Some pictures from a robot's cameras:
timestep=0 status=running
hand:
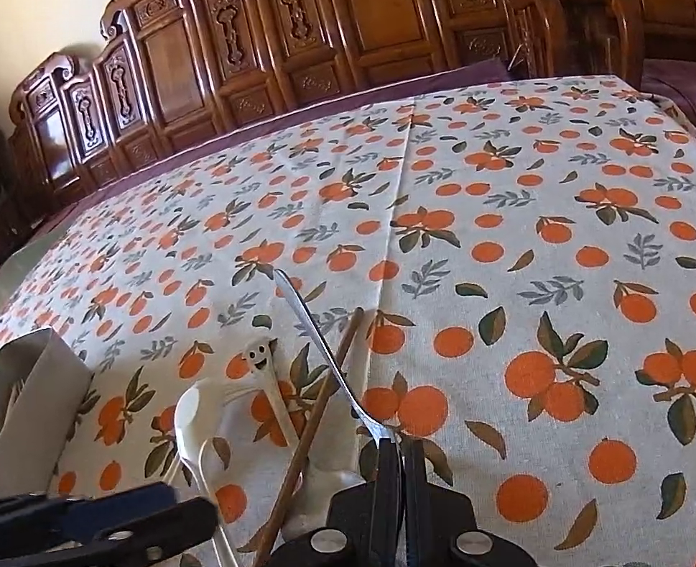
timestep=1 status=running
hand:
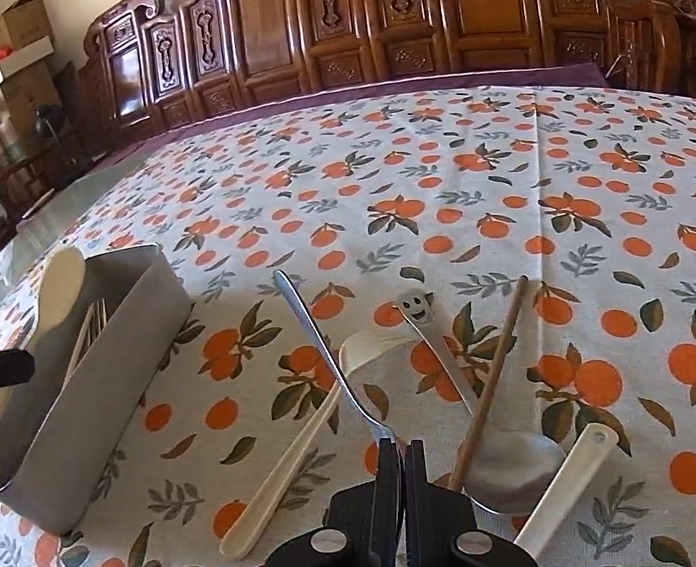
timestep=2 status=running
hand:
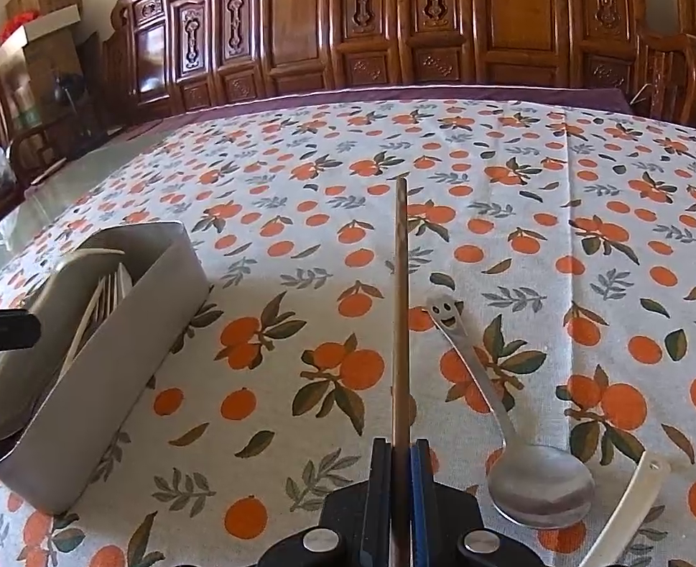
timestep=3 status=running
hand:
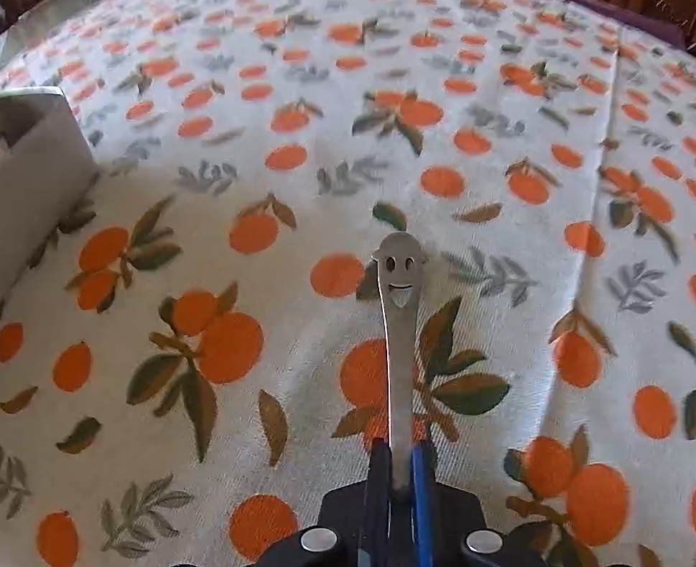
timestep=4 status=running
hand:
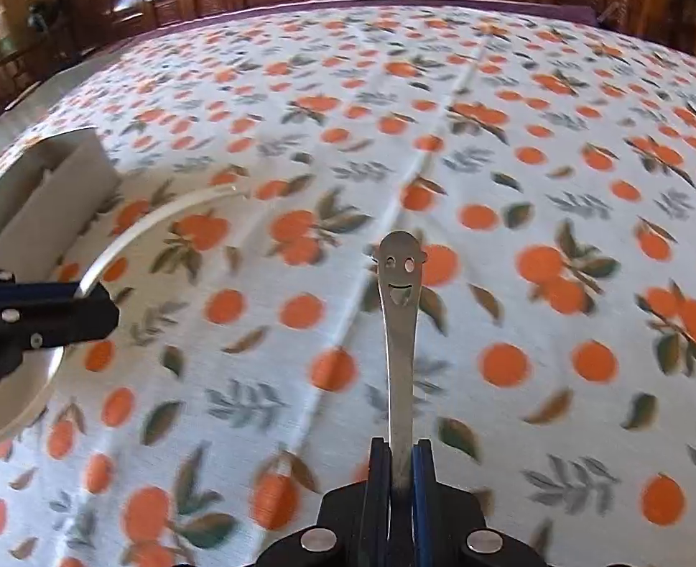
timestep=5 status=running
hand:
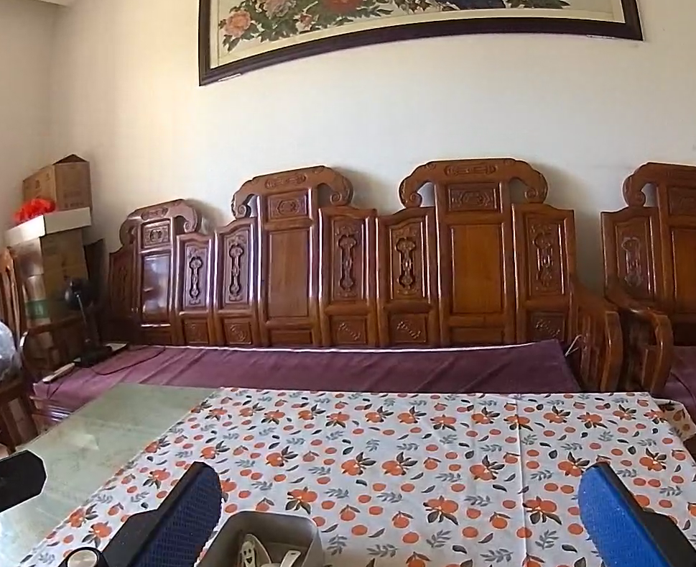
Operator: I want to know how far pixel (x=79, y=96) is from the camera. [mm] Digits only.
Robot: 2048
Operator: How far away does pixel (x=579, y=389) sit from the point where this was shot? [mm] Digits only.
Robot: 1025
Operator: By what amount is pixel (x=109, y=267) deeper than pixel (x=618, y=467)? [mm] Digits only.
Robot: 1517
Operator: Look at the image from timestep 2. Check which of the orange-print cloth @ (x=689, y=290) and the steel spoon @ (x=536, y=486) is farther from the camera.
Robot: orange-print cloth
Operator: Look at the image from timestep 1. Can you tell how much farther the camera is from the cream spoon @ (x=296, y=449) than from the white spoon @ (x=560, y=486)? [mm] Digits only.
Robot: 67
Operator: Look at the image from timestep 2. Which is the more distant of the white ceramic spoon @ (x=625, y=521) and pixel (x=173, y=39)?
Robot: pixel (x=173, y=39)
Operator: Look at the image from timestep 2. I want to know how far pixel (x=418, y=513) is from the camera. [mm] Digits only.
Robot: 83
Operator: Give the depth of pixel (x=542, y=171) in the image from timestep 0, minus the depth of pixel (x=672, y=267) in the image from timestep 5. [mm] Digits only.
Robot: -901
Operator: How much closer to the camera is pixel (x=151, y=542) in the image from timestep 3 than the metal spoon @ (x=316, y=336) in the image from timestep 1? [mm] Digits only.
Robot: 148
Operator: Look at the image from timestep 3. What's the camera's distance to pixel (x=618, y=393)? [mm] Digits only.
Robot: 134
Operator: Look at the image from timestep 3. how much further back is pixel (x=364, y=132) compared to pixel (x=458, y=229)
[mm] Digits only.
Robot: 43
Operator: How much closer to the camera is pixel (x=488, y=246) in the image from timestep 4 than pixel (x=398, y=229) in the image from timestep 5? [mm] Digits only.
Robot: 1362
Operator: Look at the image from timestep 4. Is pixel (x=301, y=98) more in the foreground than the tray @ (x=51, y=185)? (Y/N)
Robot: N
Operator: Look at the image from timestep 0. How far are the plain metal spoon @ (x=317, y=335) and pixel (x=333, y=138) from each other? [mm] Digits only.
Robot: 357
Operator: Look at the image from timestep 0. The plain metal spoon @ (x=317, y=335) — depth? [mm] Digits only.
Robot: 263
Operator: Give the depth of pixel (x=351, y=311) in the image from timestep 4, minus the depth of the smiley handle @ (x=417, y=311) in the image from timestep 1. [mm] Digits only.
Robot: -47
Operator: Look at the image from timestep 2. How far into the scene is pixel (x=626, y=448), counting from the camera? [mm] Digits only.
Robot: 160
